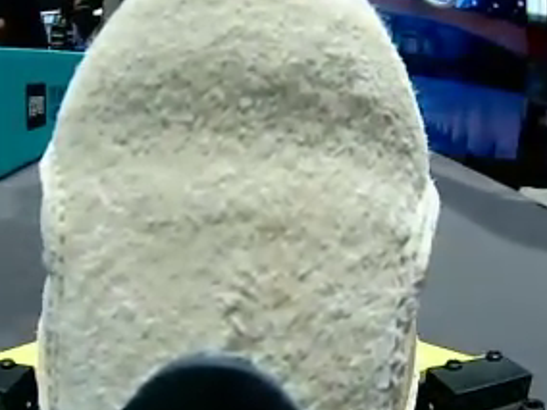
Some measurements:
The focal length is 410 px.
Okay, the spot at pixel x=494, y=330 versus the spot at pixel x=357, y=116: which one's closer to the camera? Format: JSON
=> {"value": "spot at pixel x=357, y=116"}
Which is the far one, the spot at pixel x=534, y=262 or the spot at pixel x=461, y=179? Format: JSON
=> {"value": "spot at pixel x=461, y=179"}
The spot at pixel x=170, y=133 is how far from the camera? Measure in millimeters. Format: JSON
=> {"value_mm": 60}
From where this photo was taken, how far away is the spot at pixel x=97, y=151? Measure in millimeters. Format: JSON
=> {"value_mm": 59}
